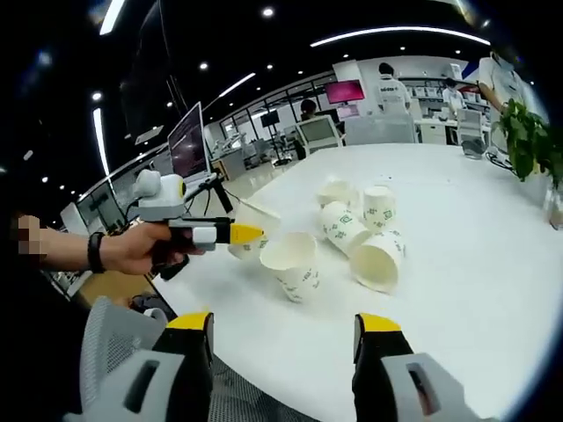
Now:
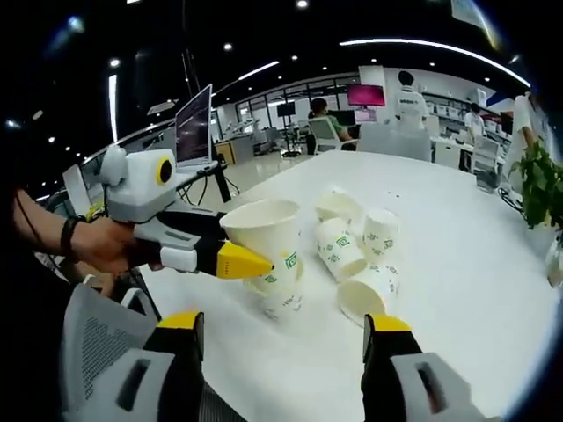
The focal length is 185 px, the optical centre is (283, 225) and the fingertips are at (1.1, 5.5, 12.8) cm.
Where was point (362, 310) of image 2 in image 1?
[376, 275]
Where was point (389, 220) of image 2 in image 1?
[385, 192]
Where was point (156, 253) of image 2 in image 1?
[186, 238]
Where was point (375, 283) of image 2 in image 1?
[382, 244]
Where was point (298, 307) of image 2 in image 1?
[316, 283]
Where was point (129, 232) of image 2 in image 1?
[164, 226]
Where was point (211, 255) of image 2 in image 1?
[226, 231]
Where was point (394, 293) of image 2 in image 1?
[402, 252]
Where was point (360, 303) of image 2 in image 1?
[373, 267]
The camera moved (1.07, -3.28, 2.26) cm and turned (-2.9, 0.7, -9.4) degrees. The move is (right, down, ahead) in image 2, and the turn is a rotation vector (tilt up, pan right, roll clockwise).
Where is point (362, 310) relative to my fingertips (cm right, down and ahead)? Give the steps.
In image 1: (376, 275)
Lens distortion: too large to triangulate
Depth by eye: about 19.5 cm
Right of the camera: about 9.8 cm
Down from the camera: about 10.5 cm
Offset = (right, down, depth) - fingertips = (9.8, 10.5, 19.5) - (1.1, 5.5, 12.8) = (8.7, 5.0, 6.7) cm
Between the fingers? no
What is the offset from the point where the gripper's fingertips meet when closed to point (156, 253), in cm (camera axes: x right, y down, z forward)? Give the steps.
In image 1: (186, 238)
Lens distortion: too large to triangulate
Depth by eye: about 13.6 cm
Right of the camera: about -11.4 cm
Down from the camera: about 2.5 cm
Offset = (right, down, depth) - fingertips = (-11.4, 2.5, 13.6) - (1.1, 5.5, 12.8) = (-12.5, -3.0, 0.8) cm
Between the fingers? no
